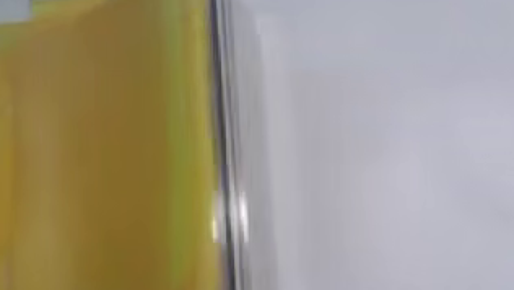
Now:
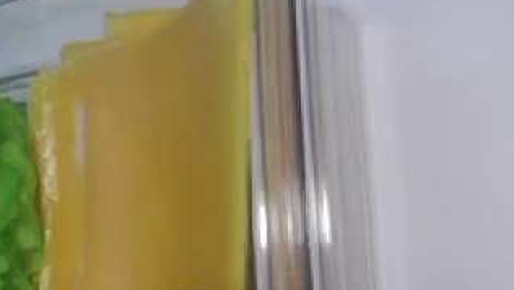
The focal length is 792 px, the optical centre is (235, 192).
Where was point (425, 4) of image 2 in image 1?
[315, 1]
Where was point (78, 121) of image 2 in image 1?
[7, 95]
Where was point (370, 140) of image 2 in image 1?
[269, 117]
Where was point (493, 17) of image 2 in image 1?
[371, 14]
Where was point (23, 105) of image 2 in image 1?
out of view
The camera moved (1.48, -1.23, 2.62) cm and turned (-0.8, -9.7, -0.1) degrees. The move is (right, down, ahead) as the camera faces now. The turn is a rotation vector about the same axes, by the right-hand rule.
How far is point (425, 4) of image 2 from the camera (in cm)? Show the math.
In image 1: (315, 1)
Lens distortion: small
Corrected for the turn = (315, 1) rotated by (0.8, 9.7, 0.1) degrees = (455, -17)
Shift in x = 455 − 425 = 30 px
Pixels from centre = 455 − 235 = 220 px
Depth = (focal length × move right − pixels from centre × move ahead) / shift = (792 × 1.48 − 220 × 2.62) / 30 = (1172.16 − 576.4) / 30 = 595.76 / 30 = 19.9 cm
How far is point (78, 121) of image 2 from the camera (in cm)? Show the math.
In image 1: (7, 95)
Lens distortion: small
Corrected for the turn = (7, 95) rotated by (0.8, 9.7, 0.1) degrees = (147, 87)
Shift in x = 147 − 78 = 69 px
Pixels from centre = 147 − 235 = -88 px
Depth = (focal length × move right − pixels from centre × move ahead) / shift = (792 × 1.48 − (-88) × 2.62) / 69 = (1172.16 − (-230.56)) / 69 = 1402.72 / 69 = 20.3 cm
